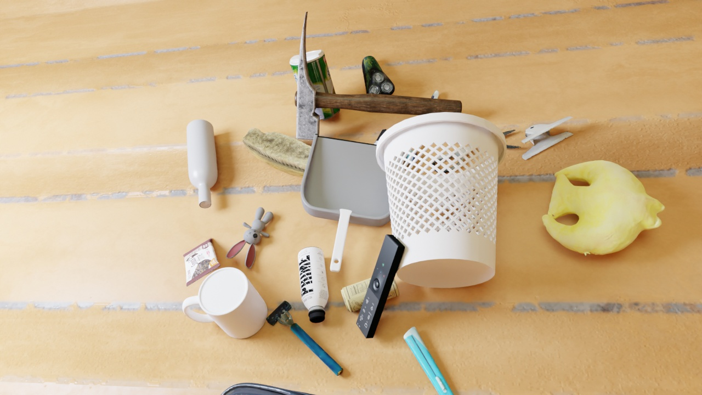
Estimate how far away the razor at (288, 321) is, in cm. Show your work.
Edge pixels: (270, 314), (343, 369)
True span across the line of sight ≈ 13.3 cm
Span in the image = √((343 − 270)² + (369 − 314)²) = 91 px
Focal length ≈ 500 px
Distance = focal length × true span / span in the image = 500 × 13.3 / 91 = 73.1 cm
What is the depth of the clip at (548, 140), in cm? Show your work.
Edge pixels: (523, 143), (571, 117)
True span across the line of sight ≈ 9.4 cm
Span in the image = √((571 − 523)² + (143 − 117)²) = 55 px
Distance = focal length × true span / span in the image = 500 × 9.4 / 55 = 85.5 cm
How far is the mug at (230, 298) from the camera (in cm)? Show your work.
Edge pixels: (203, 280), (257, 332)
True span across the line of sight ≈ 11.0 cm
Span in the image = √((257 − 203)² + (332 − 280)²) = 75 px
Distance = focal length × true span / span in the image = 500 × 11.0 / 75 = 73.3 cm
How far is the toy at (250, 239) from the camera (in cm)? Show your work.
Edge pixels: (272, 212), (244, 264)
True span across the line of sight ≈ 9.8 cm
Span in the image = √((272 − 244)² + (264 − 212)²) = 59 px
Distance = focal length × true span / span in the image = 500 × 9.8 / 59 = 83.1 cm
